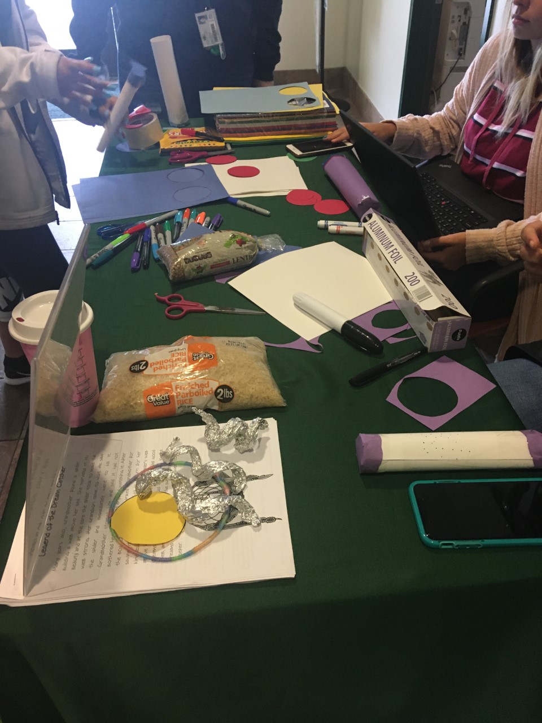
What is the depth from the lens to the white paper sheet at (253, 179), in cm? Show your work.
Edges: (219, 180), (301, 174)
Actual size across the view ≈ 23.1 cm
Apparent size = √((301 - 219)² + (180 - 174)²) = 82 px
Focal length ≈ 500 px
Distance from the camera = focal length · actual size / apparent size = 500 · 23.1 / 82 = 140.9 cm
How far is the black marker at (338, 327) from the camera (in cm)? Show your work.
Edges: (293, 295), (382, 352)
Actual size across the view ≈ 18.6 cm
Apparent size = √((382 - 293)² + (352 - 295)²) = 106 px
Distance from the camera = focal length · actual size / apparent size = 500 · 18.6 / 106 = 87.7 cm
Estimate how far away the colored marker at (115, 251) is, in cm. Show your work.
Edges: (91, 267), (134, 233)
Actual size across the view ≈ 12.2 cm
Apparent size = √((134 - 91)² + (267 - 233)²) = 55 px
Distance from the camera = focal length · actual size / apparent size = 500 · 12.2 / 55 = 110.9 cm
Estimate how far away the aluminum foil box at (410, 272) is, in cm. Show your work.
Edges: (362, 220), (464, 347)
Actual size across the view ≈ 29.2 cm
Apparent size = √((464 - 362)² + (347 - 220)²) = 163 px
Distance from the camera = focal length · actual size / apparent size = 500 · 29.2 / 163 = 89.6 cm
